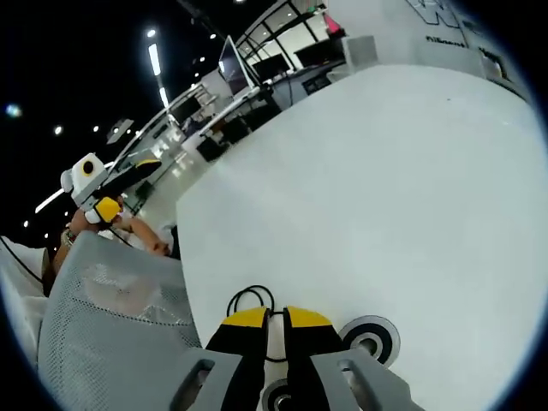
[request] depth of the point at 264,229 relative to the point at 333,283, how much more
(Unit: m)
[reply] Approx. 0.081 m
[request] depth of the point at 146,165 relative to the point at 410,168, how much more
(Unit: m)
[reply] Approx. 0.062 m
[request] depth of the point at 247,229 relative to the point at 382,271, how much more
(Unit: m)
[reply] Approx. 0.111 m
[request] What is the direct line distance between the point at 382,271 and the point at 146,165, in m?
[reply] Approx. 0.320 m
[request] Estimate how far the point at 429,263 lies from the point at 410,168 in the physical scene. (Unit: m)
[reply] Approx. 0.113 m
